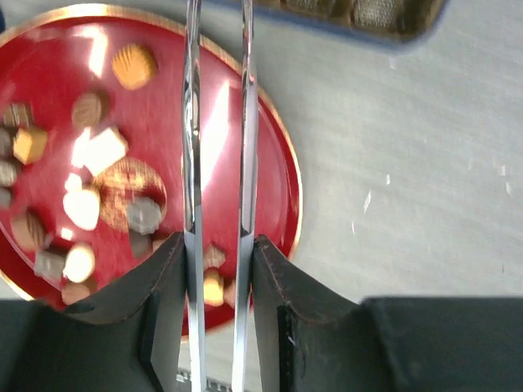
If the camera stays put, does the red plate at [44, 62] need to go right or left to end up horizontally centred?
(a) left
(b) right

b

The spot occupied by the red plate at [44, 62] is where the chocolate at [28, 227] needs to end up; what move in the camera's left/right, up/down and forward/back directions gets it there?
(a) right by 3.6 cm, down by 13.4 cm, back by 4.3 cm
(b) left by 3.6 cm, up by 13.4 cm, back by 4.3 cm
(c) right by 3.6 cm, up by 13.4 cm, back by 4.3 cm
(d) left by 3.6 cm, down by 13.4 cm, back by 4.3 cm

c

